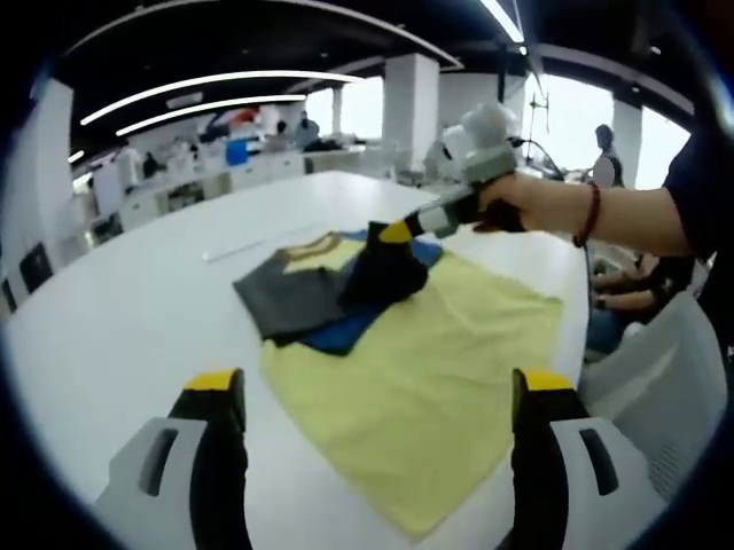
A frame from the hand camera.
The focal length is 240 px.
What depth does the camera see the spot at pixel (209, 163) at, in centimetres? Return JSON. Answer: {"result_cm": 174.4}
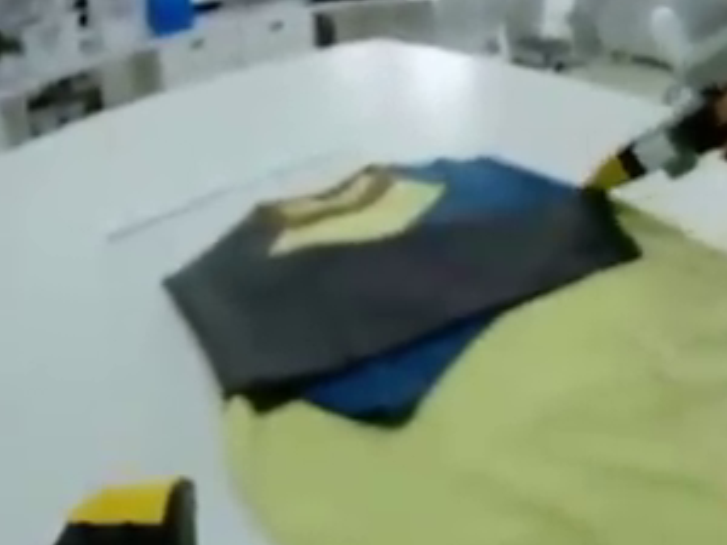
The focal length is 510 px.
What depth does the camera see the yellow template at (573, 524) at, in centimetres? Return JSON. Answer: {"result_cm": 18.1}
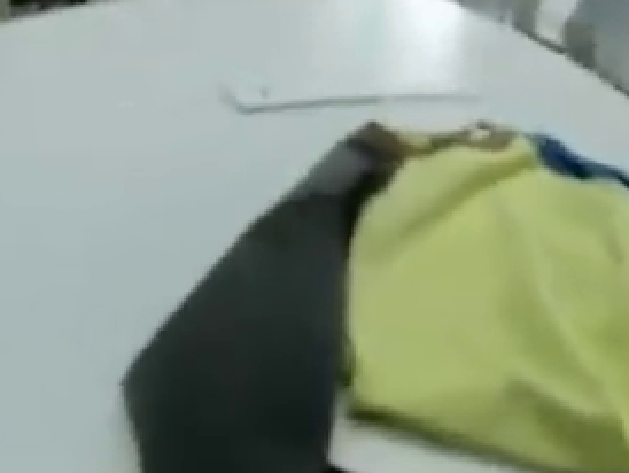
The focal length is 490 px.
What depth does the camera see the garment at (529, 327) at, in centimetres? Return JSON. Answer: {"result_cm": 21.3}
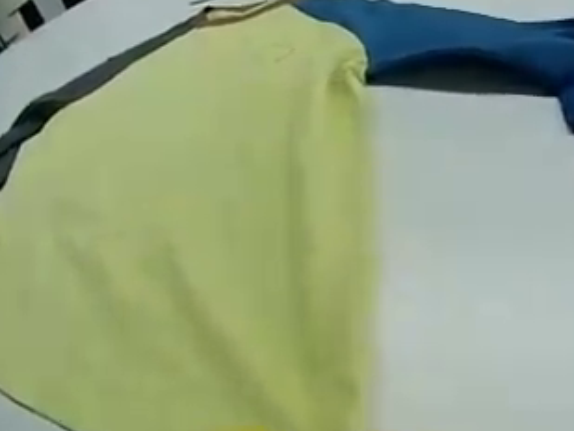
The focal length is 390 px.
What depth does the camera see the spot at pixel (8, 374) at, in centimetres? Return JSON. Answer: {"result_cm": 17.8}
